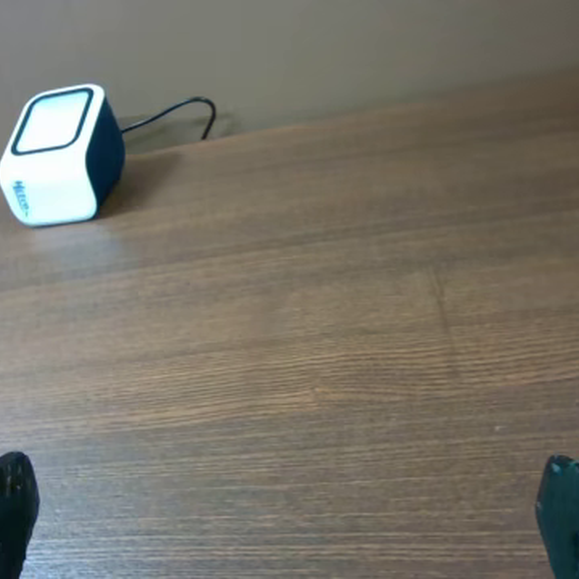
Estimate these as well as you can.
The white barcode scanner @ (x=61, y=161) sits 44 cm from the gripper's fingertips.
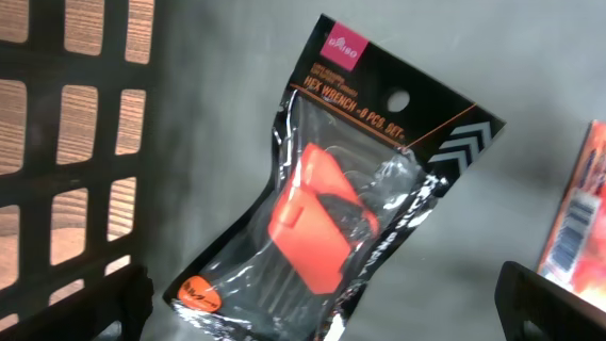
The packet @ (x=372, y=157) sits 6 cm from the gripper's fingertips.
